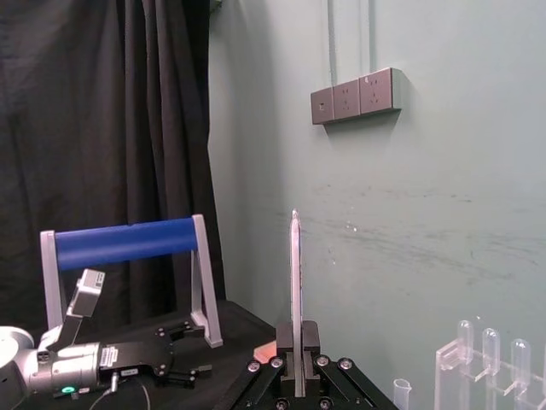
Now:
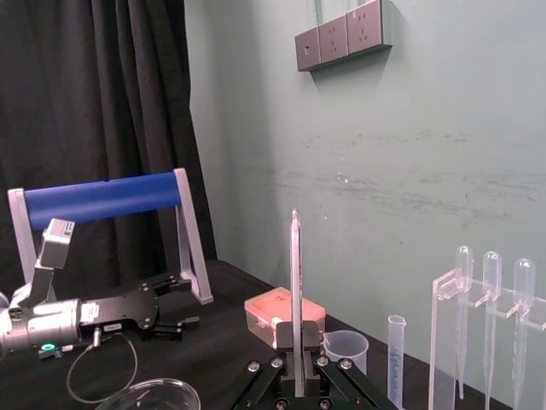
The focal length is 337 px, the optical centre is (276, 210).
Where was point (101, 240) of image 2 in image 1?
[113, 273]
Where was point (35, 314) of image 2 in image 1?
[59, 357]
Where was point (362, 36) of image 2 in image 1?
[373, 99]
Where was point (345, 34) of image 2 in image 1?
[358, 96]
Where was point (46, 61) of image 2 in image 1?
[79, 103]
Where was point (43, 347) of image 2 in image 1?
[63, 389]
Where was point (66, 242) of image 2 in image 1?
[97, 292]
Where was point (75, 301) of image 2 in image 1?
[96, 345]
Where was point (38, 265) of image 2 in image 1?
[69, 312]
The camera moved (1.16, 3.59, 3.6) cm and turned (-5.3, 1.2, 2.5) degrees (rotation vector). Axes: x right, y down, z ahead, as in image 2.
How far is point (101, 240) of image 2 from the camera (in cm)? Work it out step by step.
In image 1: (113, 273)
Lens distortion: small
With the camera's turn undone = (113, 273) rotated by (5.3, -1.2, -2.5) degrees = (109, 249)
Shift in y = 249 - 240 = 9 px, too small to triangulate
Depth ≈ 114.8 cm
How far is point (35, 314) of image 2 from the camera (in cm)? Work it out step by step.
In image 1: (59, 357)
Lens distortion: small
With the camera's turn undone = (59, 357) rotated by (5.3, -1.2, -2.5) degrees = (63, 332)
Shift in x = 63 - 35 = 28 px
Pixels from centre = 63 - 276 = -213 px
Depth = (focal length × move right - pixels from centre × move ahead) / shift = (337 × 1.16 - (-213) × 3.6) / 28 = (390.92 - (-766.8)) / 28 = 1157.72 / 28 = 41.3 cm
